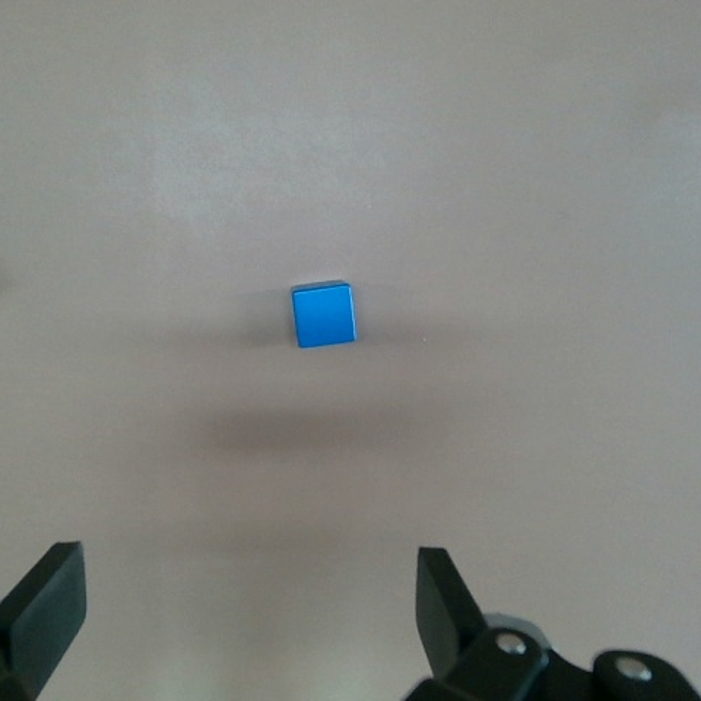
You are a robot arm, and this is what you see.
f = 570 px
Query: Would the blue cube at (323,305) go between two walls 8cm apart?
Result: Yes.
